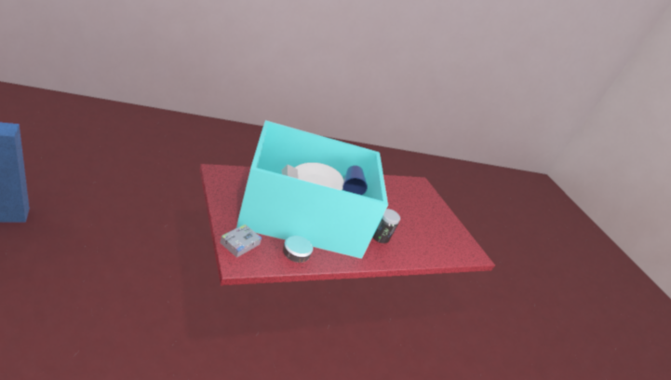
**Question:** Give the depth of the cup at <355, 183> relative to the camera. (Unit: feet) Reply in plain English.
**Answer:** It's roughly 4.7 feet from the lens.

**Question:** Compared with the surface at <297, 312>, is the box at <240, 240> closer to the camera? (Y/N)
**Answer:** Y

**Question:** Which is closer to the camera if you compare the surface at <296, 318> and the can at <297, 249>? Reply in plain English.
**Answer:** Should be the can at <297, 249>.

